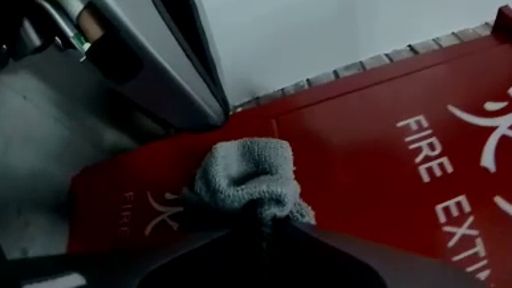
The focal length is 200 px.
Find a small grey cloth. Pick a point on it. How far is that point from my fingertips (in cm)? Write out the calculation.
Where the fingertips would meet: pixel (257, 216), depth ≈ 10.7 cm
Small grey cloth: pixel (246, 171), depth ≈ 11.9 cm
Forward = object depth - fingertip depth = 11.9 - 10.7 = 1.2 cm
Right of the fingertips ≈ -0.7 cm
Down from the fingertips ≈ -2.2 cm
Straight-line distance = √(forward² + right² + down²) = √(1.2² + (-0.7)² + (-2.2)²) = 2.6 cm
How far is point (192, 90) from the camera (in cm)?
8.6
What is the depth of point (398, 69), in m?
0.133
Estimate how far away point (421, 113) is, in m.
0.109
